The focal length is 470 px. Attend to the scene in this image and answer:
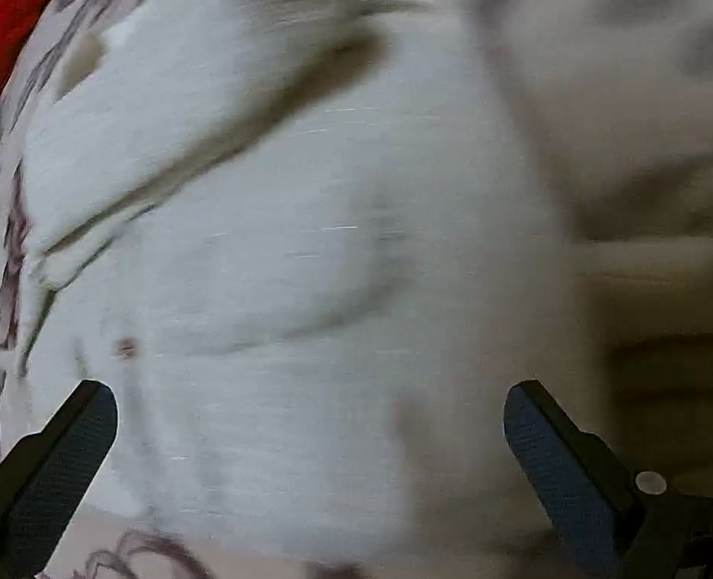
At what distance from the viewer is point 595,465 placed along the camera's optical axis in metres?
0.078

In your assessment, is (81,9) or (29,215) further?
(81,9)

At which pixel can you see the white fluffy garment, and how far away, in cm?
[276,247], 19.6 cm

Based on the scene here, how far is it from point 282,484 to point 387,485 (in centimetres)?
4.9

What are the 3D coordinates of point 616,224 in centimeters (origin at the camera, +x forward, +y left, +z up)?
(14.3, -9.0, 2.0)

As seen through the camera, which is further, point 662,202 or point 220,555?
point 220,555

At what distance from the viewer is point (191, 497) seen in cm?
22.9

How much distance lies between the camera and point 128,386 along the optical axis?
0.262 metres

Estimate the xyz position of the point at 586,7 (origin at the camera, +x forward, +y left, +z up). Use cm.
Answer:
(14.8, -9.7, 11.0)

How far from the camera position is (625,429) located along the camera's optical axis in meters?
0.135

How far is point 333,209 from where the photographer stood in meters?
0.181

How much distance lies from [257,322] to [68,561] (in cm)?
42.2

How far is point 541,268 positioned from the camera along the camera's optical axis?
0.504 ft

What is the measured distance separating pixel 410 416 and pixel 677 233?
11.7 cm

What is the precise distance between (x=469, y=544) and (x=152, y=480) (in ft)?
0.622

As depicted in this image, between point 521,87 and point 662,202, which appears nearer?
point 662,202

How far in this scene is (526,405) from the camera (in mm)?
104

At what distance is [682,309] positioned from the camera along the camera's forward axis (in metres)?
0.127
